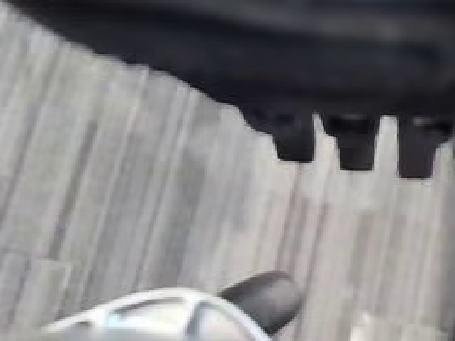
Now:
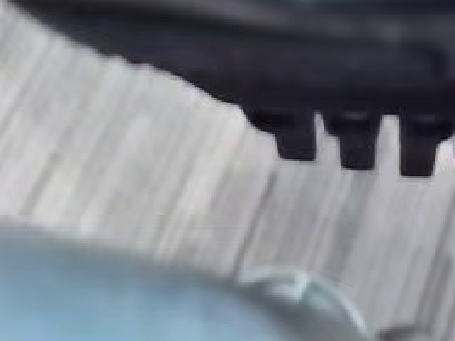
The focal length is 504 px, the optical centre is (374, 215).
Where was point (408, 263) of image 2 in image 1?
[253, 199]
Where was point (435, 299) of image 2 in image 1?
[285, 232]
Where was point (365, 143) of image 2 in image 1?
on the gripper
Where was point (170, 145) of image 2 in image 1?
out of view
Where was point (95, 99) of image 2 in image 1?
out of view
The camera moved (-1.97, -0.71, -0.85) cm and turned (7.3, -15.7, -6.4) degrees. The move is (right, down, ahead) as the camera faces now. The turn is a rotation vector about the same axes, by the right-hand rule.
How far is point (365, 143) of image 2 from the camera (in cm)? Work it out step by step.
Match in image 1: it moves with the camera, so can't triangulate
Depth by eye ≈ 11.5 cm
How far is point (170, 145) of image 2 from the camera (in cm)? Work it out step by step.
Match in image 1: out of view, so can't triangulate
Depth by eye ≈ 68.1 cm
